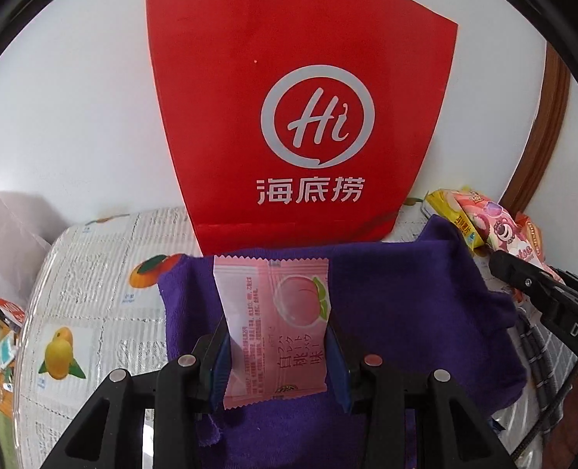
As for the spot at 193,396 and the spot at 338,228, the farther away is the spot at 338,228.
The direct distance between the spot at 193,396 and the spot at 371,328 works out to nineteen centimetres.
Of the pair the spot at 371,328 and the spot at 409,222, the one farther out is the spot at 409,222.
